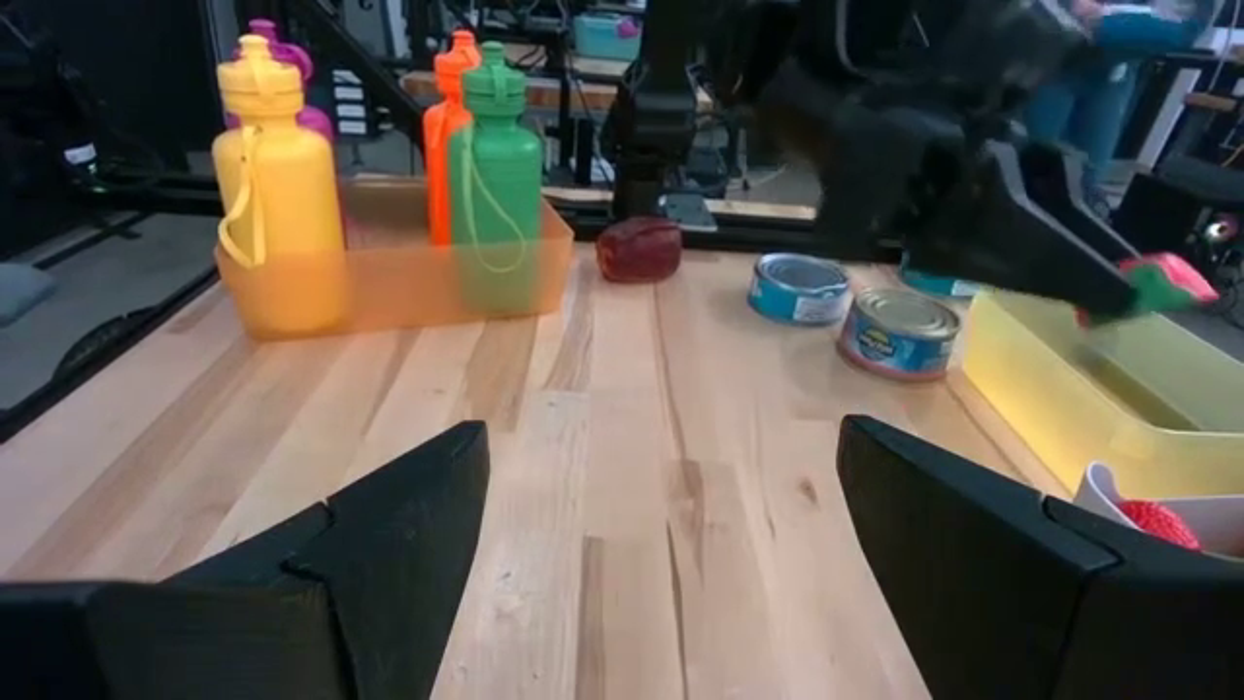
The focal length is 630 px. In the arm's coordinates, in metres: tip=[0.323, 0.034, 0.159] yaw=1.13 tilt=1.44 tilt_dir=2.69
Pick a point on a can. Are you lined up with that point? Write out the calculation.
Can: pixel (797, 294)
Going straight down, the gripper lands: below the picture
Offset right in the picture ≈ 0.145 m
Offset up in the picture ≈ 0.402 m
Picture right, in the arm's axes = (cos(yaw), sin(yaw)) = (cos(1.13), sin(1.13)) = (0.427, 0.904)
Picture up, in the arm's axes = (-sin(yaw), cos(yaw)) = (-0.904, 0.427)
Move = offset right × picture right + offset up × picture up = 0.145 × (0.427, 0.904) + 0.402 × (-0.904, 0.427) = (-0.301, 0.303) m
Goal = tip + move = (0.323, 0.034) + (-0.301, 0.303) = (0.022, 0.337) m
Length of the move = √((-0.301)² + 0.303²) = 0.427 m
Lined up (within 0.02 m)? 0.427 ≥ 0.02, so no
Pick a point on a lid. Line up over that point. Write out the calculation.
Lid: pixel (494, 84)
Going straight down, the gripper lands: below the picture
Offset right in the picture ≈ -0.100 m
Offset up in the picture ≈ 0.399 m
Picture right, in the arm's axes = (cos(yaw), sin(yaw)) = (cos(1.13), sin(1.13)) = (0.427, 0.904)
Picture up, in the arm's axes = (-sin(yaw), cos(yaw)) = (-0.904, 0.427)
Move = offset right × picture right + offset up × picture up = -0.100 × (0.427, 0.904) + 0.399 × (-0.904, 0.427) = (-0.403, 0.080) m
Goal = tip + move = (0.323, 0.034) + (-0.403, 0.080) = (-0.080, 0.114) m
Length of the move = √((-0.403)² + 0.080²) = 0.411 m
Already lined up (within 0.02 m)? 0.411 ≥ 0.02, so no
